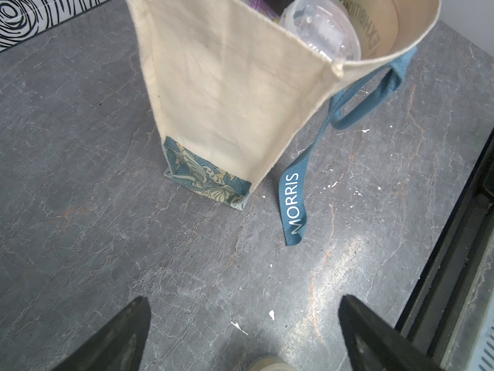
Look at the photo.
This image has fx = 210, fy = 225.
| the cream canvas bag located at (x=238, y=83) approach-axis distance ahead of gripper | 8.8 centimeters |
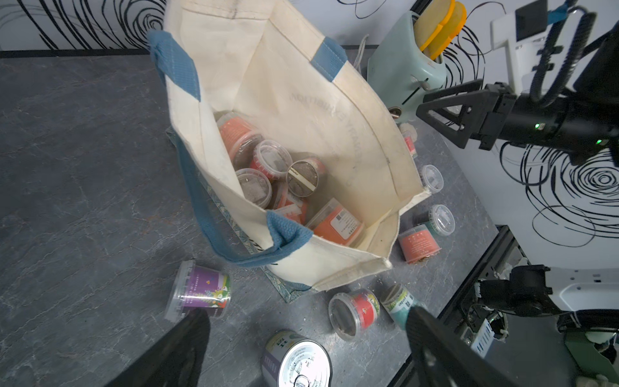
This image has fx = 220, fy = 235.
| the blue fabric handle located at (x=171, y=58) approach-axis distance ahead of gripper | 12.7 centimeters |
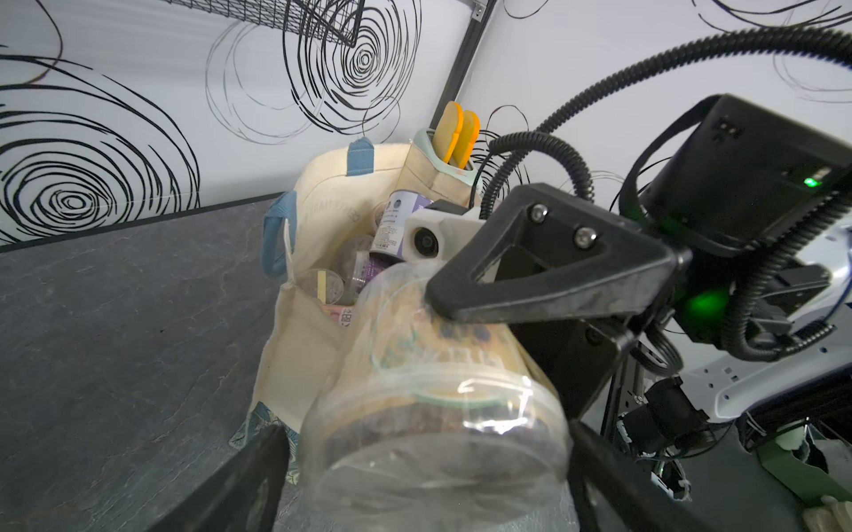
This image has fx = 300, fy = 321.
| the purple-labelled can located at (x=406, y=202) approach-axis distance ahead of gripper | 29.9 centimeters |
